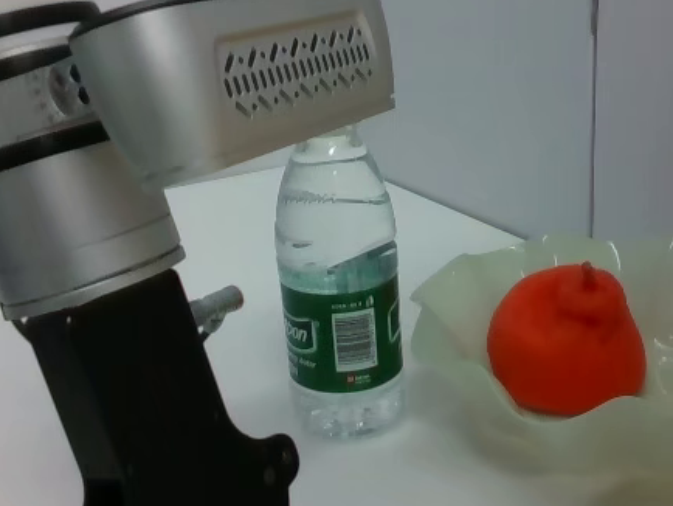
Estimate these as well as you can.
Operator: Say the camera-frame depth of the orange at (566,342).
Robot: 0.464 m
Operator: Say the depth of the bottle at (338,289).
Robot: 0.449 m
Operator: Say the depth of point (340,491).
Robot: 0.443 m
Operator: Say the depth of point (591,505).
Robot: 0.415 m
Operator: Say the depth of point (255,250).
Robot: 0.761 m
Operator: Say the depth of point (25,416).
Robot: 0.536 m
